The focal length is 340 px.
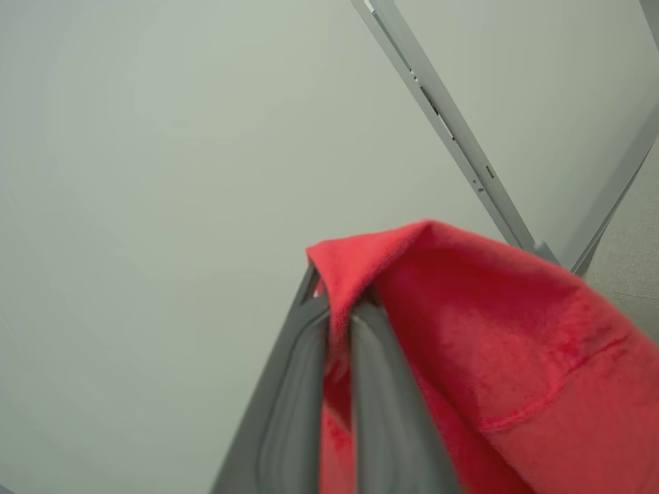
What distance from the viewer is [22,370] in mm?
438

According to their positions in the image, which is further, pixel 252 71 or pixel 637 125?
pixel 637 125

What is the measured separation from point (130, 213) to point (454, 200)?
0.646 meters

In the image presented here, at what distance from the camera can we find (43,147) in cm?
43.3

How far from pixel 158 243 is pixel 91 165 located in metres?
0.142

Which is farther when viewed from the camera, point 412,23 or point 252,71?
point 412,23

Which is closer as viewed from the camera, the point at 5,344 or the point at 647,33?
the point at 5,344

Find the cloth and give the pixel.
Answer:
(506,357)

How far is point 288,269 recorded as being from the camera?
60.5 centimetres

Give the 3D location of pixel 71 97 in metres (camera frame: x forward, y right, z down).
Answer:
(0.439, -0.360, -0.208)

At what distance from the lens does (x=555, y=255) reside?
0.908 metres

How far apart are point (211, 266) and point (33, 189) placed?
0.855 feet

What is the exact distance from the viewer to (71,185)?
449mm

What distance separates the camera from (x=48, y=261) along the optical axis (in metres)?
0.443

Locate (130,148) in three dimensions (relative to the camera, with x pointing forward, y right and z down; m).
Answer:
(0.476, -0.292, -0.145)

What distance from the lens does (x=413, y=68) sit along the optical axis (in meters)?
0.705

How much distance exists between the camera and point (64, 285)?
454 millimetres
